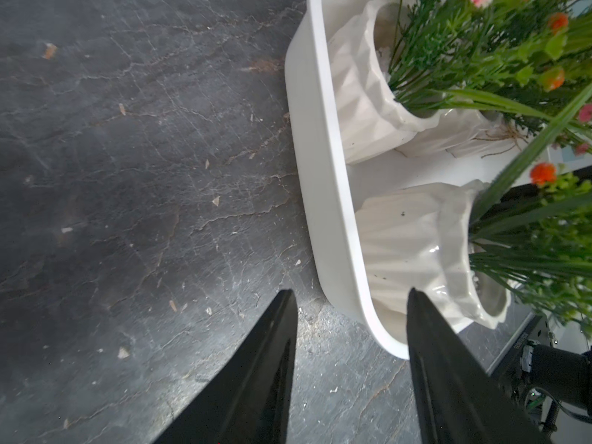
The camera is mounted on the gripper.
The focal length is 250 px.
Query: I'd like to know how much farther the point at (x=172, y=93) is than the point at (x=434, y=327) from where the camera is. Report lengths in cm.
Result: The camera's distance to the point at (x=172, y=93) is greater than its distance to the point at (x=434, y=327) by 9.9 cm.
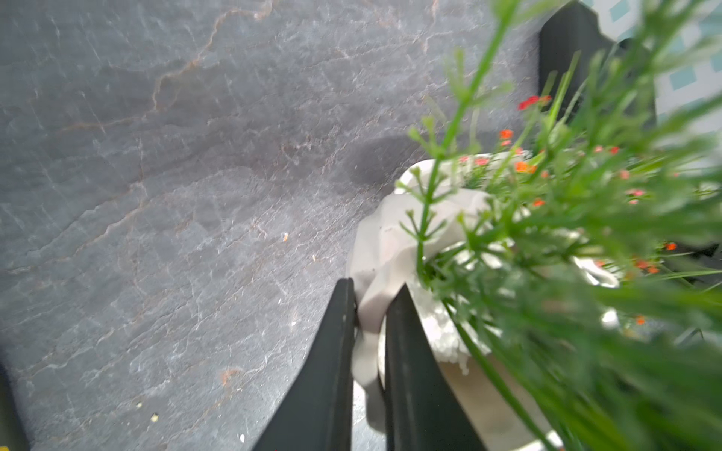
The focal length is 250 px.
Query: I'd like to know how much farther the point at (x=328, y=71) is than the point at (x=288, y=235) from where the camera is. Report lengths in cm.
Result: The camera's distance to the point at (x=328, y=71) is greater than its distance to the point at (x=288, y=235) by 10.2 cm.
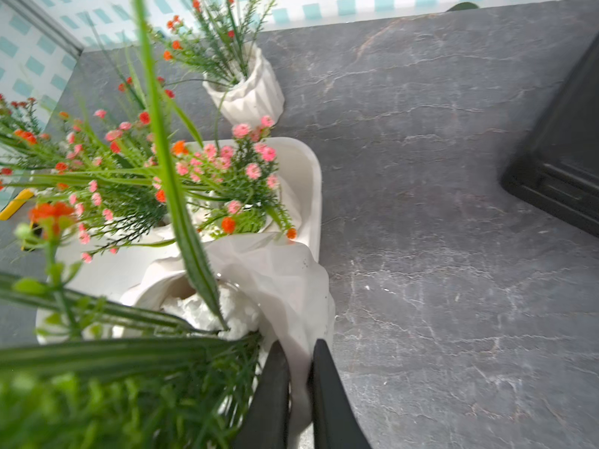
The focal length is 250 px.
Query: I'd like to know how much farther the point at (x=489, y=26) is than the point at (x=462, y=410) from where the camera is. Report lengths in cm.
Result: The camera's distance to the point at (x=489, y=26) is greater than its distance to the point at (x=462, y=410) by 8.2 cm.
